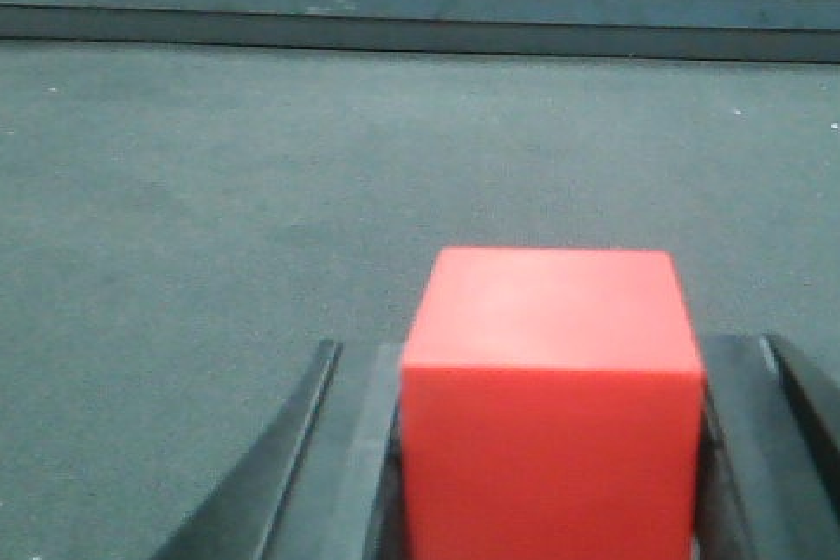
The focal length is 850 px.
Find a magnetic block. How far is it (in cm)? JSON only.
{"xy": [553, 377], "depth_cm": 8.8}
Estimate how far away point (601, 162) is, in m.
0.743
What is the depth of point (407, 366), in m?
0.089
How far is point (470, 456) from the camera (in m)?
0.091
